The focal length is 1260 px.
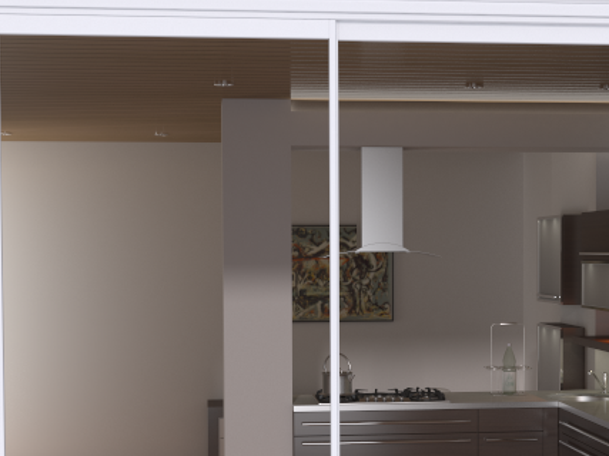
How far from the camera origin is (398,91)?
7128mm

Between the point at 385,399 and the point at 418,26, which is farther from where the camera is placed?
the point at 385,399

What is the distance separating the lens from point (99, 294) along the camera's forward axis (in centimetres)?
1027

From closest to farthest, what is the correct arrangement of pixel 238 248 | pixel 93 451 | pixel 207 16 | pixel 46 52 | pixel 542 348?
pixel 207 16 < pixel 46 52 < pixel 238 248 < pixel 542 348 < pixel 93 451

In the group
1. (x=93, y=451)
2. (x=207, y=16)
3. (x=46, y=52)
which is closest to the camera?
(x=207, y=16)

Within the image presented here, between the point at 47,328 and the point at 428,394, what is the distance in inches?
154

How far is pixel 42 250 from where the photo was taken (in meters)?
10.2

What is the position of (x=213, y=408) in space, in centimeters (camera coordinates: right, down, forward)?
(-71, 140, 979)

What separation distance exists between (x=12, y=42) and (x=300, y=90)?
2.01 metres

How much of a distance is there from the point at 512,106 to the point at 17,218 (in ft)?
14.6

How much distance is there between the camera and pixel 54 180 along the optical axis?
1026 cm

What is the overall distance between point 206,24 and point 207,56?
1844 millimetres

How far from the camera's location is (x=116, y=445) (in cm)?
1025

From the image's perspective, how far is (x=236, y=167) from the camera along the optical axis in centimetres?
744

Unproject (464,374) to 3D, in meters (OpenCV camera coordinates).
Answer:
(1.34, 1.22, 10.49)

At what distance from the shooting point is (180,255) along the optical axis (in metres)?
10.3

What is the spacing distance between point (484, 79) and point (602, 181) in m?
1.87

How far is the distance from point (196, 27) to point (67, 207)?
646cm

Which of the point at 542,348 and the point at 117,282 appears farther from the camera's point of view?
the point at 117,282

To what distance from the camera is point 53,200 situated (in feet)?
33.6

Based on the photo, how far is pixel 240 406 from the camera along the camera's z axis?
7.41m

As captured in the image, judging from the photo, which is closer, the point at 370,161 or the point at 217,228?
the point at 370,161

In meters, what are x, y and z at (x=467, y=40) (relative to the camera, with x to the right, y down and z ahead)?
(0.53, -0.60, 4.11)
